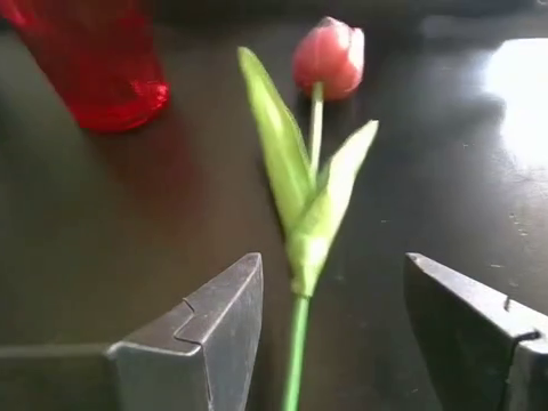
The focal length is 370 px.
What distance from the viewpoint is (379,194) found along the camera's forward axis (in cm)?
16.2

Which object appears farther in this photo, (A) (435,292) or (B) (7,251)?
(B) (7,251)

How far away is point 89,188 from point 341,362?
0.133m

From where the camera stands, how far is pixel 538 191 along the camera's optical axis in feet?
0.513

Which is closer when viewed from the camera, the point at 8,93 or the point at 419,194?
the point at 419,194

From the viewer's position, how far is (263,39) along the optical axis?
241 mm

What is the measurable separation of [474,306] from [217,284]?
0.174 feet

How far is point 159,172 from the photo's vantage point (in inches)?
7.03

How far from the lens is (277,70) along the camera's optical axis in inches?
8.65

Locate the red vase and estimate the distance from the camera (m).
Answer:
(95, 62), 0.166 m

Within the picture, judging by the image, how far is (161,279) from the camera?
0.477 ft

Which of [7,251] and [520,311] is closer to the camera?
[520,311]

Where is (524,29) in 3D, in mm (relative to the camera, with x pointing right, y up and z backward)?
(170, 120, -235)

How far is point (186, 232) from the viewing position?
0.515ft

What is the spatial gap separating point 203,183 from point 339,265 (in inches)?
2.86

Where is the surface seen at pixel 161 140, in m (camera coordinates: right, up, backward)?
(-0.056, 0.032, -0.191)

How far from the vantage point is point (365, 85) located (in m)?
0.208
